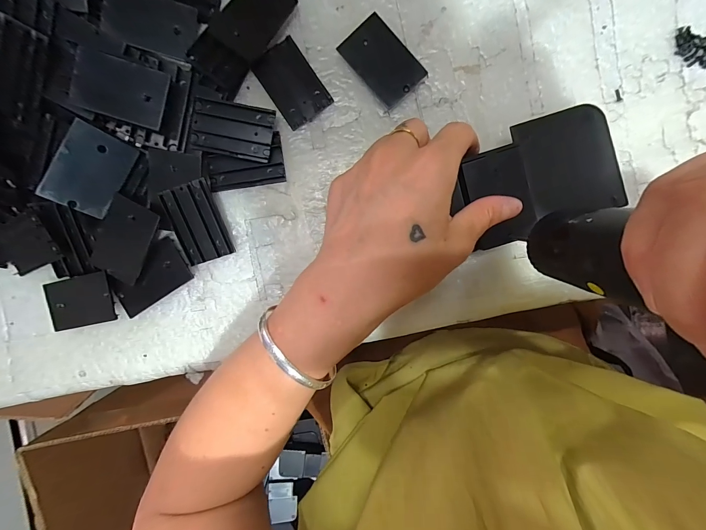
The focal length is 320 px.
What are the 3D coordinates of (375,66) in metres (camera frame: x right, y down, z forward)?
(0.015, -0.136, 0.222)

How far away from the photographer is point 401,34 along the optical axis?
0.225 meters

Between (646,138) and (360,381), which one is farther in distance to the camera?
(360,381)

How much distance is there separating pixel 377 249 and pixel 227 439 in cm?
13.7

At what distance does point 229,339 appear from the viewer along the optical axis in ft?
0.792

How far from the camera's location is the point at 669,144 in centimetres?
22.5

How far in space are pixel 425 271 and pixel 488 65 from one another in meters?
0.169

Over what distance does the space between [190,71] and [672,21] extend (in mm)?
330

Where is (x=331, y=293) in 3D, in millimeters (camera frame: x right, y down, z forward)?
(-10, 14, 154)

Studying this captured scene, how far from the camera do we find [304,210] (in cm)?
23.5

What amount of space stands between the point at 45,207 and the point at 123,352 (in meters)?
0.113

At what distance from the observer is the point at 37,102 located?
0.205m

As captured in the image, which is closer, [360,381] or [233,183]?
[233,183]

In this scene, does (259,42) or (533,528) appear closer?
(533,528)

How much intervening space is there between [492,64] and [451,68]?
0.095ft

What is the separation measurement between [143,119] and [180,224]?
0.068 meters

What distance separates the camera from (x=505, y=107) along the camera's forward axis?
22.7 centimetres

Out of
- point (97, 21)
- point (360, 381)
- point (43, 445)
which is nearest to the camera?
point (97, 21)

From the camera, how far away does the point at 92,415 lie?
0.675 meters

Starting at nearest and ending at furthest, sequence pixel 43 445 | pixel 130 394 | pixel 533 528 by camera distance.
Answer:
pixel 533 528 < pixel 43 445 < pixel 130 394

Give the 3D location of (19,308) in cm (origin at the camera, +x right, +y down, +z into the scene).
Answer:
(-25.7, 3.3, 24.9)

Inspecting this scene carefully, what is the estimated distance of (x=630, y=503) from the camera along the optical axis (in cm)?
13.7

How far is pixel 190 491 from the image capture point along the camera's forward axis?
0.617 ft
